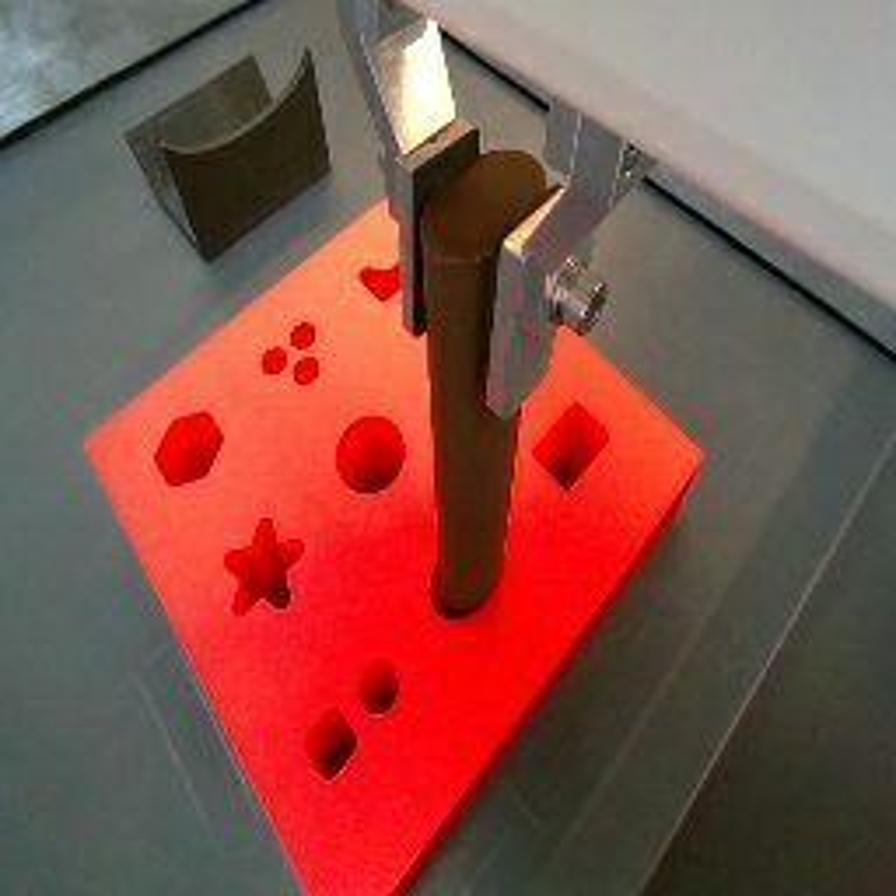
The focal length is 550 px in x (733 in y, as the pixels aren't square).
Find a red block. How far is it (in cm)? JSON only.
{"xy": [292, 561], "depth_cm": 26.5}
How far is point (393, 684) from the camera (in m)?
0.241
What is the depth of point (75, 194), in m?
0.453
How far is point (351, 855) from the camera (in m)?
0.203
